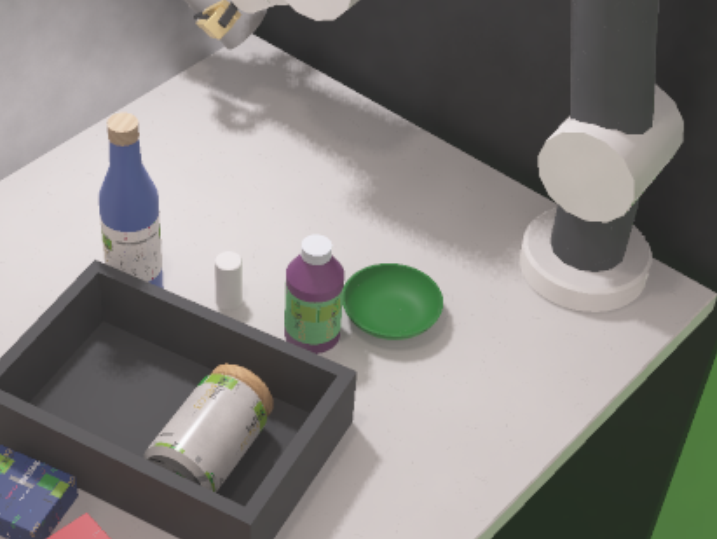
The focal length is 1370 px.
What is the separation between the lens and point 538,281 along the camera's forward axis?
148.0 centimetres

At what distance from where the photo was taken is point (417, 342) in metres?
1.432

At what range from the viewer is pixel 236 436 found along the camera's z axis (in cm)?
125.4

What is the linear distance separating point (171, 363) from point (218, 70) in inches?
19.82

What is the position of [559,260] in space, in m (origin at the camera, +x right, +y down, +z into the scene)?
(0.214, -0.009, 1.482)

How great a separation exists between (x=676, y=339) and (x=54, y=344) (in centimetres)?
64.6

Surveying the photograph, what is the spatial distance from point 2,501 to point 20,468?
0.039 metres

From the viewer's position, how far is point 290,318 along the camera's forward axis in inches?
54.75

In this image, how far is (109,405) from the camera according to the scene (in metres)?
1.343

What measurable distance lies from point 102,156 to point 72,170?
0.042 m

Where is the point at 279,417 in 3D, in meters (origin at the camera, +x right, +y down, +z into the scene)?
(-0.077, 0.145, 1.346)

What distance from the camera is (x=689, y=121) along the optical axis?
4.707 ft

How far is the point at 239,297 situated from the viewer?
1.444 meters

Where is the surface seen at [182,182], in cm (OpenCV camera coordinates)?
(-20.5, -10.2, 159.0)

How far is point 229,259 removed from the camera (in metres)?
1.417

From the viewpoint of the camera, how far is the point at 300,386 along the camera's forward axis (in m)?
1.332
